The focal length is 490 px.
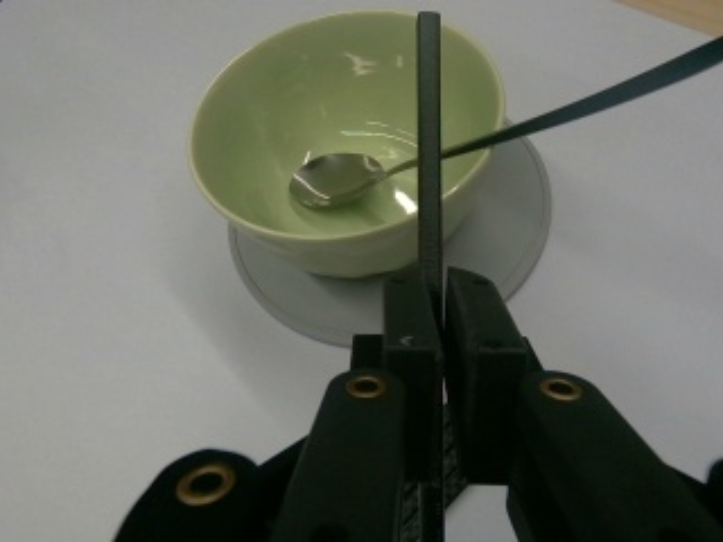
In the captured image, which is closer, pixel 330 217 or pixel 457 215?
pixel 457 215

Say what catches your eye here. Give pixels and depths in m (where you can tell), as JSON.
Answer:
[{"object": "bowl", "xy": [281, 136], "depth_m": 0.238}, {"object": "spoon", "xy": [382, 172], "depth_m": 0.216}, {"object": "chopstick", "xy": [428, 136]}]

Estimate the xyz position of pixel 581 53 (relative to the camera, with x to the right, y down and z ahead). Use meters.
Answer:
(0.131, -0.130, 0.284)

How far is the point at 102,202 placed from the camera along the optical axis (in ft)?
0.918

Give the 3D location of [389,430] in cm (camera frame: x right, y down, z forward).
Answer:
(0.4, 2.0, 6.0)

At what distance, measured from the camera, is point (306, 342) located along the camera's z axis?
0.219 m

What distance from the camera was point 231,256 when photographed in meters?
0.248

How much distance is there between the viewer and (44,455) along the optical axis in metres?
0.213

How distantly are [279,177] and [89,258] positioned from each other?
0.111 metres

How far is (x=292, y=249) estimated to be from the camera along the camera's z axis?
0.172 meters

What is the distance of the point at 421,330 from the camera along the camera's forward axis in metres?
0.079

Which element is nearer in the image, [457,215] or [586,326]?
[457,215]

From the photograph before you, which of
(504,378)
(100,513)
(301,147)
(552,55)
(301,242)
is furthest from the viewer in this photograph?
(552,55)

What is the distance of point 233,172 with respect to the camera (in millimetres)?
213

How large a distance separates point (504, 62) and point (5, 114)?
1.059 feet

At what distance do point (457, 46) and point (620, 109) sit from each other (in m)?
0.115

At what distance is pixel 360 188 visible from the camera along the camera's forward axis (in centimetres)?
22.1

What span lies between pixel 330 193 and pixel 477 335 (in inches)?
6.39
